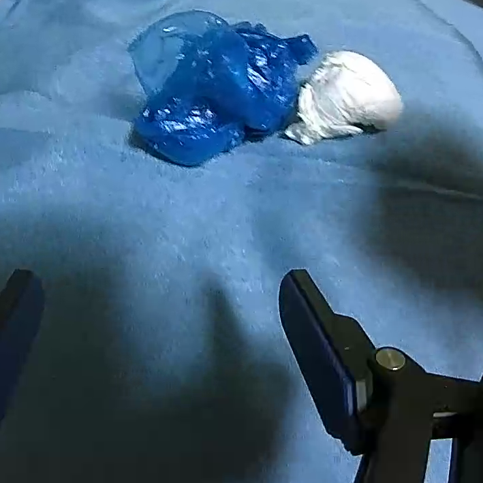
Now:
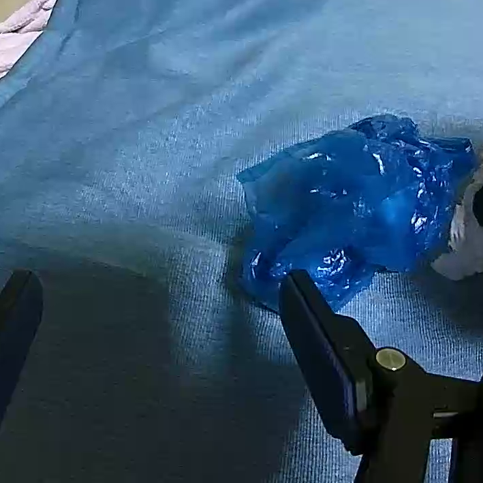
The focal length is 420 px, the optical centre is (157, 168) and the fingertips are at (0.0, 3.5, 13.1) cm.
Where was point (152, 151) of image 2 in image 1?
[82, 71]
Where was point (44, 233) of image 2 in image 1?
[1, 137]
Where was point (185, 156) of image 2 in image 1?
[106, 72]
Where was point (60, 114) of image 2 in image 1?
[11, 55]
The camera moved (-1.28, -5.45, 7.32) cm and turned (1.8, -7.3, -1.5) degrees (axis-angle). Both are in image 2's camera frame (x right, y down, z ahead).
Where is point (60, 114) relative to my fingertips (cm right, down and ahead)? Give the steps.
In image 1: (11, 55)
Lens distortion: too large to triangulate
Estimated depth ≈ 29.1 cm
Right of the camera ≈ -6.9 cm
Down from the camera ≈ -3.8 cm
From the fingertips = (right, down, depth) - fingertips = (-6.9, -3.8, 29.1) - (0.0, 3.5, 13.1) = (-6.9, -7.3, 16.0) cm
Is that point where the fingertips would close? no
